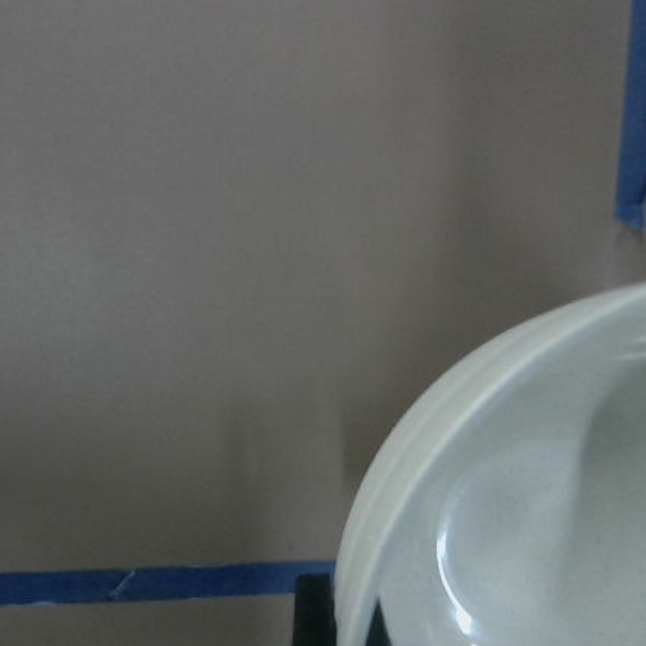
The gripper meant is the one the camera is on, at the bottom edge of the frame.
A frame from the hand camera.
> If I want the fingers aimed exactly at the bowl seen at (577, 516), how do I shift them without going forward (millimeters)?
73 right, 10 up
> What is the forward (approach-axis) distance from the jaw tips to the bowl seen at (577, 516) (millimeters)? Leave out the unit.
43
